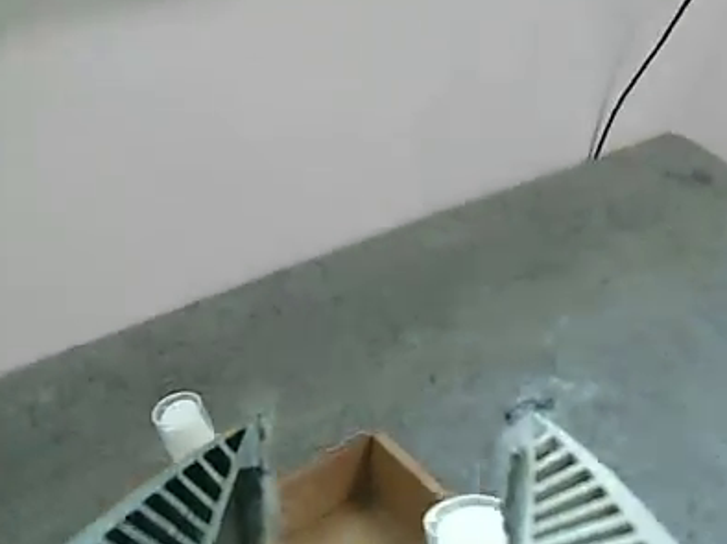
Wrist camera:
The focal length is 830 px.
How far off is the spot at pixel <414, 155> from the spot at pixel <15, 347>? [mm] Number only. 299
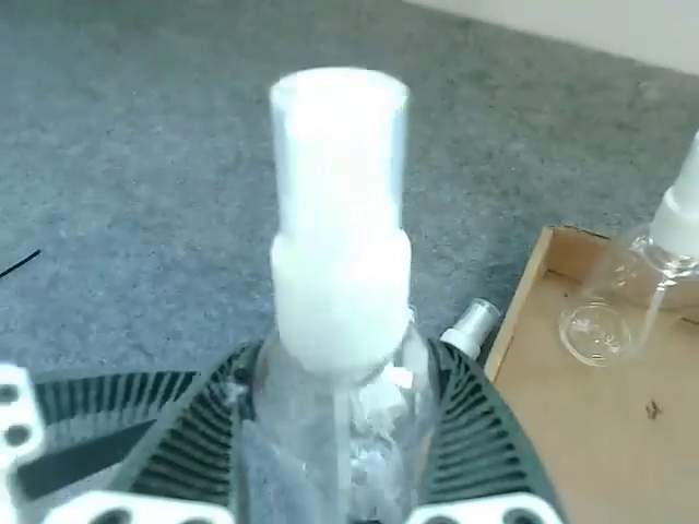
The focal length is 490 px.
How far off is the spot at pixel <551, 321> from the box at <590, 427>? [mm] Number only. 58
